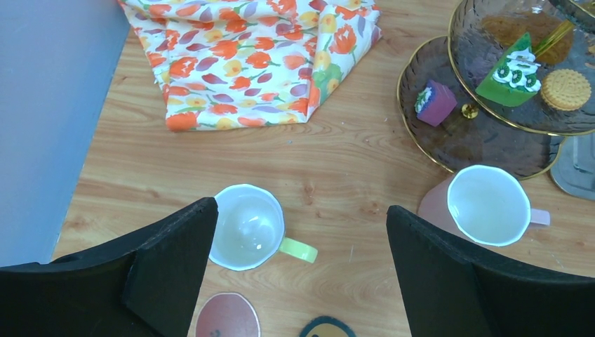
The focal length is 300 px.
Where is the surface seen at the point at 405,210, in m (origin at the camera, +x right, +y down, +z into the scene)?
(0.043, 0.017, 0.128)

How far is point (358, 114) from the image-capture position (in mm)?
451

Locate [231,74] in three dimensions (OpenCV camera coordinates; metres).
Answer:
(-0.109, -0.149, 0.463)

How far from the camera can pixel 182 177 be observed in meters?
0.42

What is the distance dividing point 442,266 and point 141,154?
17.35 inches

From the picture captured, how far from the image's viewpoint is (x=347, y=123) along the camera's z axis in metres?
0.45

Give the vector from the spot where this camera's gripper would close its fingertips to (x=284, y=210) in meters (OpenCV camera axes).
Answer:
(-0.024, 0.034, 0.261)

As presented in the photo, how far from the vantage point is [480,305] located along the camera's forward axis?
7.0 cm

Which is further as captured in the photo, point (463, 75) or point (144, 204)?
point (144, 204)

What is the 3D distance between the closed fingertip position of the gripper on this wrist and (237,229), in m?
0.26

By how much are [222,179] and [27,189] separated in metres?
0.24

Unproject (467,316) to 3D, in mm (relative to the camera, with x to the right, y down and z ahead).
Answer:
(41, 37, 75)

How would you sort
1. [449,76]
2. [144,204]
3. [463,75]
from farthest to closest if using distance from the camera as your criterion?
[449,76]
[144,204]
[463,75]

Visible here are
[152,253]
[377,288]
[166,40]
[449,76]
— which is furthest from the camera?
[166,40]

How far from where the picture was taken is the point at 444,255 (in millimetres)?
88

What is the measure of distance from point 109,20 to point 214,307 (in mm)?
472

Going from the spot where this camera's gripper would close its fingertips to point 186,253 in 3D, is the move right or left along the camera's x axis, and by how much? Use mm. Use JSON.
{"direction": "left", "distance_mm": 42}

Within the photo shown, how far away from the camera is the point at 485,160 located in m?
0.43

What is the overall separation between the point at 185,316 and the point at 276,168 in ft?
1.05

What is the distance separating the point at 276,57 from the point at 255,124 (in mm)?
119

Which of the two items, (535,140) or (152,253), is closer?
(152,253)

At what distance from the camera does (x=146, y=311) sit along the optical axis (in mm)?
84

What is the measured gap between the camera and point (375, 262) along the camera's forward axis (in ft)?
1.28

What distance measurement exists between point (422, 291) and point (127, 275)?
91mm

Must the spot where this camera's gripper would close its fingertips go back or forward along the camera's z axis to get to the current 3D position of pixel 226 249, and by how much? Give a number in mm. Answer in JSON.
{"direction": "forward", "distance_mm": 173}

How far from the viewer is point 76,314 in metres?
0.06
